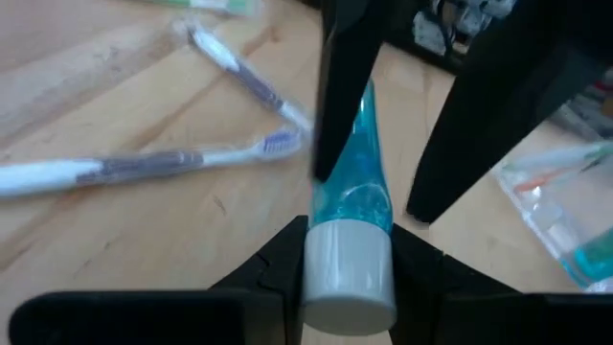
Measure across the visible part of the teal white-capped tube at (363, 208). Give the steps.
Actual size ~ 2.2 cm
Edges: (312, 210), (392, 207)
Size in pixels = sqrt((392 - 312)**2 + (210 - 207)**2) = 80 px
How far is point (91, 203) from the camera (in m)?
0.144
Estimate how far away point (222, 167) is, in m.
0.188
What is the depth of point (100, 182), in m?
0.151
